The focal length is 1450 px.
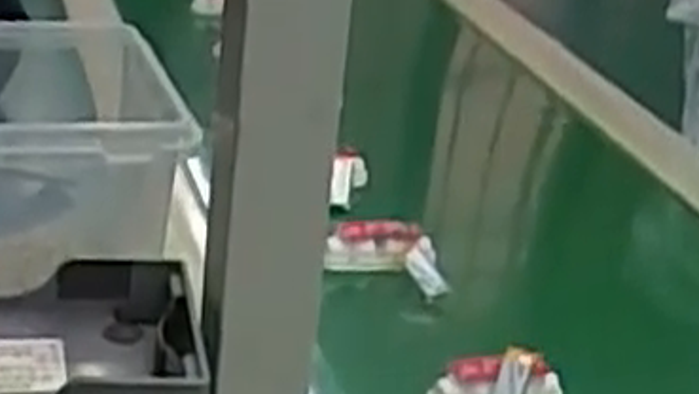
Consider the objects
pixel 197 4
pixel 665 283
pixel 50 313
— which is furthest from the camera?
pixel 197 4

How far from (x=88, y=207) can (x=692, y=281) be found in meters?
0.461

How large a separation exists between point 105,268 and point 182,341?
0.206 ft

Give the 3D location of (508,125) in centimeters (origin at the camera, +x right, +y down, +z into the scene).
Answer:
(25.7, -11.6, 237.6)

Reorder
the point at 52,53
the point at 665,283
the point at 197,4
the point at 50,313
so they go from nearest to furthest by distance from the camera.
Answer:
the point at 50,313 < the point at 52,53 < the point at 665,283 < the point at 197,4

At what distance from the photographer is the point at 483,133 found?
2445mm

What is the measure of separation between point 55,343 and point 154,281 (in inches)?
1.93

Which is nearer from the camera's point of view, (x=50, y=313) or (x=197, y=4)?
(x=50, y=313)

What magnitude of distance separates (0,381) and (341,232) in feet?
0.880

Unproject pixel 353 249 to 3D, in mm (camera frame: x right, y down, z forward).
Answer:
(2, 27, 767)

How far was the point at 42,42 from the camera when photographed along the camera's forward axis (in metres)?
0.700

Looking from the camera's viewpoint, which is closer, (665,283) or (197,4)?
(665,283)

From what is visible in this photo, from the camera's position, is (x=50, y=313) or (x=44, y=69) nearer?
(x=50, y=313)

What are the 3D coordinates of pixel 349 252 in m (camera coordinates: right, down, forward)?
(0.000, 0.029, 0.765)

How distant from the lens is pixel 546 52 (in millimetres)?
1079

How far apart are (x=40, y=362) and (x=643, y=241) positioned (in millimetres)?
585

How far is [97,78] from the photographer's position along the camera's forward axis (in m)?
0.722

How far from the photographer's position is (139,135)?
0.567 metres

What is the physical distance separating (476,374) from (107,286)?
6.50 inches

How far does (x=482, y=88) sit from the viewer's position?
2.445m

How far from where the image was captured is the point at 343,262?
30.16 inches

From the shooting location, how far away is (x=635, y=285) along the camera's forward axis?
105.7 cm

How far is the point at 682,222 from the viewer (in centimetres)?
101.0
